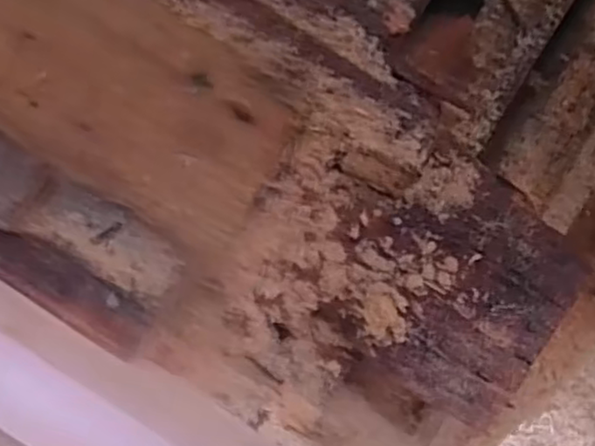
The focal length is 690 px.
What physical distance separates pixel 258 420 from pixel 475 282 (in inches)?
6.95

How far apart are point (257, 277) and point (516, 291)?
17.6 cm

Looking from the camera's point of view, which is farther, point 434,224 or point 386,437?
point 386,437

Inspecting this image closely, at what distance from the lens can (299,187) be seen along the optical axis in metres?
0.47

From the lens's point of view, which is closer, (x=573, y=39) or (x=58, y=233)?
(x=58, y=233)

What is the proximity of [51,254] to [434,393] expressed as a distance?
25.9 centimetres

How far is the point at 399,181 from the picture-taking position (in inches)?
18.28

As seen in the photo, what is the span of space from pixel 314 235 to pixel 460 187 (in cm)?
10.4

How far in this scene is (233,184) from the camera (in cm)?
46.2

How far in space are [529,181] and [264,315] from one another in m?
0.23

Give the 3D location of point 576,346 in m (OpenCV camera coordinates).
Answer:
(0.267, 0.117, 0.627)

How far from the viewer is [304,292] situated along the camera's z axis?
0.47 m

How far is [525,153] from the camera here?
53.6 cm

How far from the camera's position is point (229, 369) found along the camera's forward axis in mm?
472

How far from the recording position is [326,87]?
18.66 inches

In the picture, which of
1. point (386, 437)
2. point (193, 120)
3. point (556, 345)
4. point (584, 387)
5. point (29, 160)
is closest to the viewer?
point (29, 160)

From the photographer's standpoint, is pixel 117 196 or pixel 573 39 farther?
pixel 573 39

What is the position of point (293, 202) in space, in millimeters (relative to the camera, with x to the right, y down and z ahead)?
(-2, -13, 471)

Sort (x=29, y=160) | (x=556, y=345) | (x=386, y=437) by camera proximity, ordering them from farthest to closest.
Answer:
(x=556, y=345) > (x=386, y=437) > (x=29, y=160)

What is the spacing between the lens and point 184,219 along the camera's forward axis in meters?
0.47

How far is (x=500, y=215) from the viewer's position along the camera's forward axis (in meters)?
0.46

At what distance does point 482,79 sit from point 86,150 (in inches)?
10.54

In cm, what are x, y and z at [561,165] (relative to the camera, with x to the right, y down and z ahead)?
(21.0, -4.7, 53.8)
